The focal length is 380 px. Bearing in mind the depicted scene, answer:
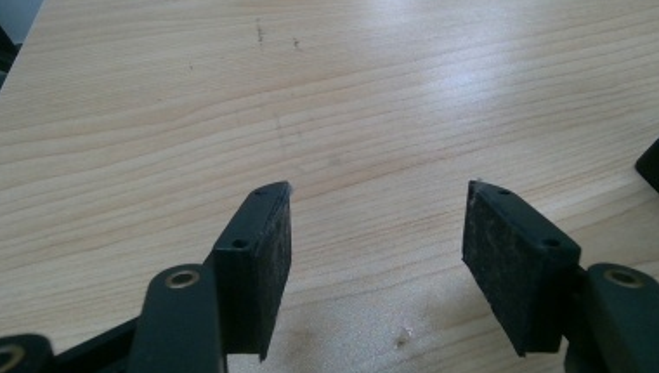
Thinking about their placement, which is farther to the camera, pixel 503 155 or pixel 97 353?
pixel 503 155

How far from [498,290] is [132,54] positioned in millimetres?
243

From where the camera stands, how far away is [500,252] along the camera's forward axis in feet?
0.271

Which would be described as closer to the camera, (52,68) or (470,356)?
(470,356)

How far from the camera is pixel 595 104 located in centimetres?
18.3

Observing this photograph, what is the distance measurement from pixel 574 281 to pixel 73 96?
24.5 centimetres

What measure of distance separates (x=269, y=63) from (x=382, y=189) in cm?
11.2

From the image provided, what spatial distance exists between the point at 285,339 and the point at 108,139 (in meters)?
0.136

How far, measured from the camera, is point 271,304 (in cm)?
8.2

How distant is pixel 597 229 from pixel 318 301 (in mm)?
109

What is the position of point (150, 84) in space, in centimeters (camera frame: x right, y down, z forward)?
(-10.1, -5.8, 21.4)

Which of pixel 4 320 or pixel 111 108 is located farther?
pixel 111 108

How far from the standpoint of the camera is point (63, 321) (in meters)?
0.130

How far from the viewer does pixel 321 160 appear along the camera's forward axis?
0.170m

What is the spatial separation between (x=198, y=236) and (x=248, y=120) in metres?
0.068

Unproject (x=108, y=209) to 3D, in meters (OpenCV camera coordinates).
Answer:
(-0.093, 0.009, 0.160)

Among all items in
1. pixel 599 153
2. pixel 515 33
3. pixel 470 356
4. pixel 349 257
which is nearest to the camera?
pixel 470 356

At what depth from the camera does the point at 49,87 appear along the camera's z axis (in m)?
0.218

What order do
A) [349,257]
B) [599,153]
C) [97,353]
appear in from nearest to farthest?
[97,353]
[349,257]
[599,153]

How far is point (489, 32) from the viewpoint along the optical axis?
22.9cm

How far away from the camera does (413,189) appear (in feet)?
0.514

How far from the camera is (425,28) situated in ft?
0.771

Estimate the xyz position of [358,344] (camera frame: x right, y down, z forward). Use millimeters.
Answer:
(9, 50, 119)
